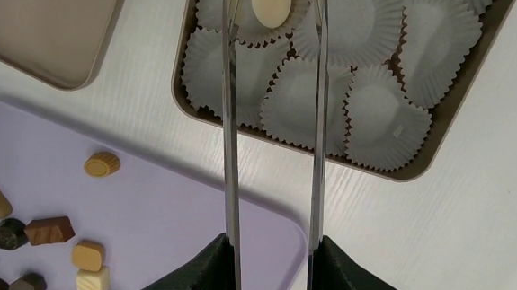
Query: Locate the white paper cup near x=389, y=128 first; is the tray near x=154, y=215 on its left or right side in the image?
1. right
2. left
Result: 2.
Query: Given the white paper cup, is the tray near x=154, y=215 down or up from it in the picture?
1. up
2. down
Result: 2.
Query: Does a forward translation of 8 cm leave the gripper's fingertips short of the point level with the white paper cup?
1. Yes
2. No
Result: 1.
